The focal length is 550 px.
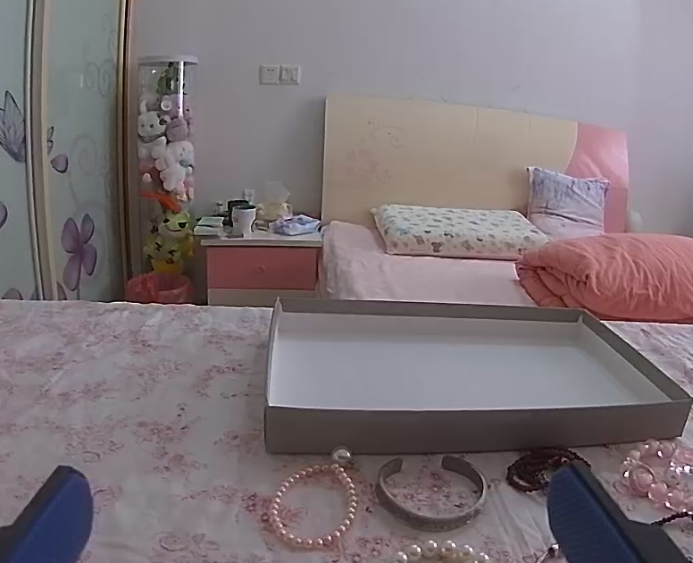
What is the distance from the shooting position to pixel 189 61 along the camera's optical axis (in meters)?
2.056

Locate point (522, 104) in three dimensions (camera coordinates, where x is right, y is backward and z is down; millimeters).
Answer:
(828, -2396, -837)

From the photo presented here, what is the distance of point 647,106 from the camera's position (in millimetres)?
2447

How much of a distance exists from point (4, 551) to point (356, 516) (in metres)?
0.244

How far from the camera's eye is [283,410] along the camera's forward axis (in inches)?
12.96

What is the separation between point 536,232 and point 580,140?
2.166ft

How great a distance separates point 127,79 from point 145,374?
2.143 m

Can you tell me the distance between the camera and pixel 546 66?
7.716 feet

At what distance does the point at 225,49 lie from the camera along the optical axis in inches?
86.80

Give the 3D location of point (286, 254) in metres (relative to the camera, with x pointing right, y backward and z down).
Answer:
(-0.232, -2.116, -0.106)

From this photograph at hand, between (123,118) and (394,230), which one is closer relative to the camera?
(394,230)

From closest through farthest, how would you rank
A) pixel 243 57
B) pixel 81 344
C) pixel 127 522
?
pixel 127 522
pixel 81 344
pixel 243 57

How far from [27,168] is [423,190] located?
5.278 feet

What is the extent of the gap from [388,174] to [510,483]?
211.8 cm

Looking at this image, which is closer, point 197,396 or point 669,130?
point 197,396

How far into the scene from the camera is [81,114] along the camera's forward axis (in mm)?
1753

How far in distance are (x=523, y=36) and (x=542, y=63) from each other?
0.155 m

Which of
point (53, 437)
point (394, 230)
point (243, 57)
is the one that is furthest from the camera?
point (243, 57)

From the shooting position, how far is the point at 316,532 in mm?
271

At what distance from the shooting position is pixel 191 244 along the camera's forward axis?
2.176 metres

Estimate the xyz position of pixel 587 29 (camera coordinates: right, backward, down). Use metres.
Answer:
(1.183, -2.312, -1.246)

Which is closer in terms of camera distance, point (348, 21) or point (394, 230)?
point (394, 230)

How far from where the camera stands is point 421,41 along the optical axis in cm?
227.7
